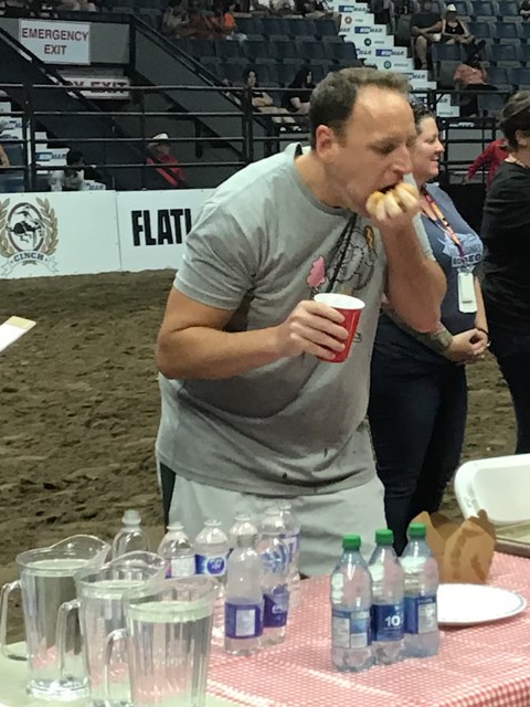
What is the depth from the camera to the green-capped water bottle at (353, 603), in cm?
207.4
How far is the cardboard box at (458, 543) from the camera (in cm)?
258.4
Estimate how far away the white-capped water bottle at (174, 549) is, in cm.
222.5
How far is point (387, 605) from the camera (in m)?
2.111
